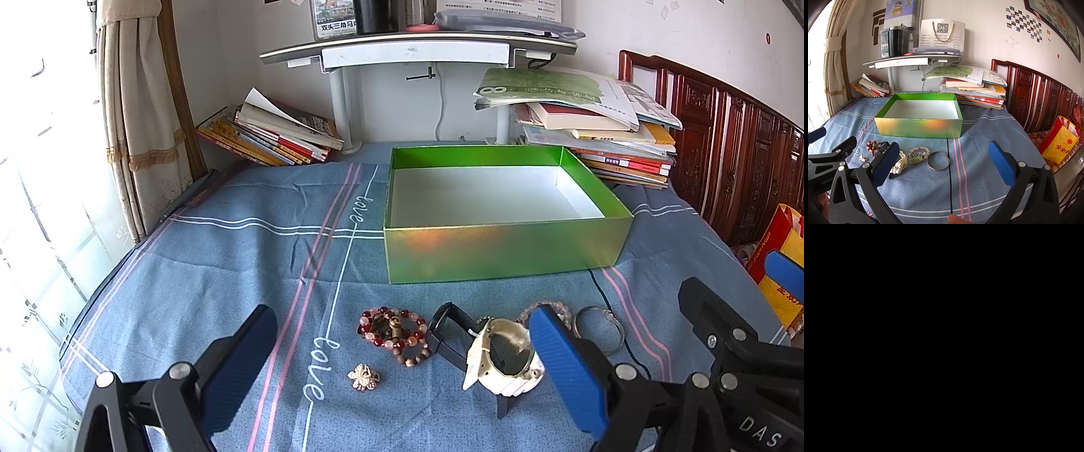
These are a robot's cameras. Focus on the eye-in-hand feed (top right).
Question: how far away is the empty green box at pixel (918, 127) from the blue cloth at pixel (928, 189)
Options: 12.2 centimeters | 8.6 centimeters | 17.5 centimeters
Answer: 17.5 centimeters

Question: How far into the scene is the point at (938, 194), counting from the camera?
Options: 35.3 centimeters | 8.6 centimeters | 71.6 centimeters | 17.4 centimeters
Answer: 17.4 centimeters

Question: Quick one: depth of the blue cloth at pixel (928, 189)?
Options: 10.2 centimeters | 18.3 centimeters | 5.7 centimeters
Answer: 18.3 centimeters

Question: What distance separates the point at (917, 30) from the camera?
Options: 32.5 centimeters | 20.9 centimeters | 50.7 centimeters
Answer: 50.7 centimeters

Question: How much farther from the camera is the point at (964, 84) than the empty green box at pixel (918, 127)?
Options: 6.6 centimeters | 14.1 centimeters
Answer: 14.1 centimeters

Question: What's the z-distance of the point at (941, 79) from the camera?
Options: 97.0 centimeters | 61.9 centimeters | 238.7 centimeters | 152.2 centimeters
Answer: 61.9 centimeters

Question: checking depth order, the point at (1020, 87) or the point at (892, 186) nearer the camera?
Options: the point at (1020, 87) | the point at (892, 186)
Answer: the point at (892, 186)

